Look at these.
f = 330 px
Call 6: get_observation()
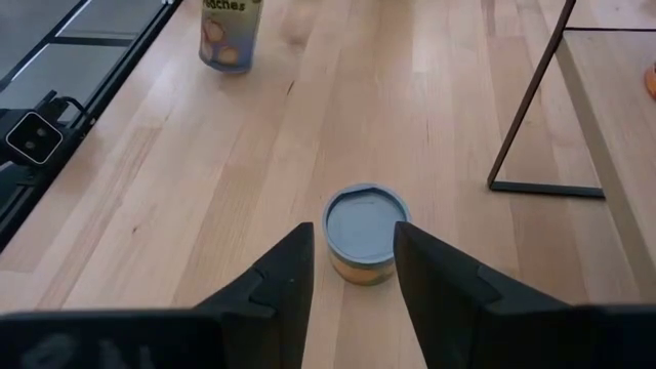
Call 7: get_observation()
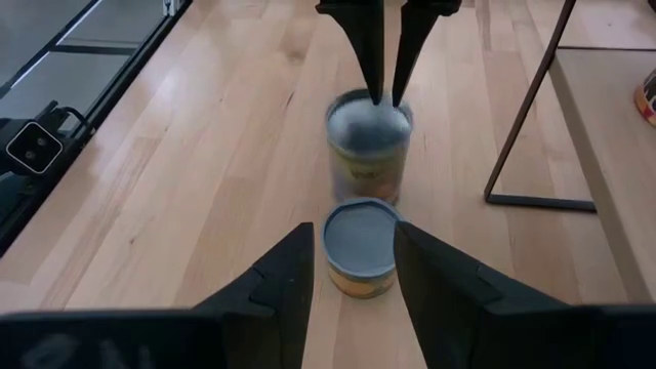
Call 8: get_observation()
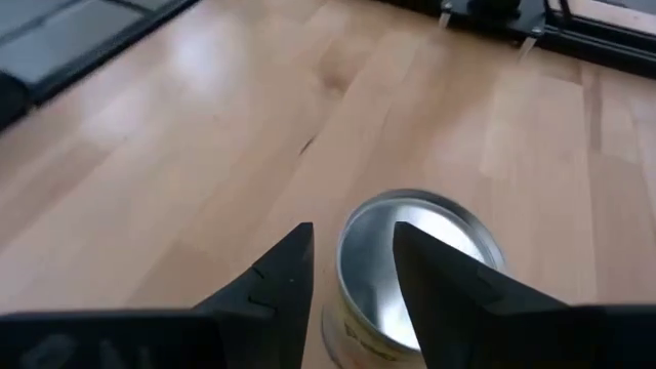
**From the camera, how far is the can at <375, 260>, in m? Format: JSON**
{"result_m": 0.133}

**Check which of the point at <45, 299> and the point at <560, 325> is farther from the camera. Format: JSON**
{"result": "point at <45, 299>"}

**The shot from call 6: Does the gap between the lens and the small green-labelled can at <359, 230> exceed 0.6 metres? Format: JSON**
{"result": false}

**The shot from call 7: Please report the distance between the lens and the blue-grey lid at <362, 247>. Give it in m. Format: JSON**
{"result_m": 0.245}

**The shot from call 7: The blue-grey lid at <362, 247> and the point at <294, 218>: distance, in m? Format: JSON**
{"result_m": 0.096}

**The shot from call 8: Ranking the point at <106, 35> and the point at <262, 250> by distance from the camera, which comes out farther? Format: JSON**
{"result": "point at <106, 35>"}

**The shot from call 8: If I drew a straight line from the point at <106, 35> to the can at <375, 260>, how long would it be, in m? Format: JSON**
{"result_m": 0.401}

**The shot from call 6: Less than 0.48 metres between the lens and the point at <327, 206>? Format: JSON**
{"result": true}

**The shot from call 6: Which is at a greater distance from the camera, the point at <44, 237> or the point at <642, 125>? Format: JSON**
{"result": "point at <44, 237>"}

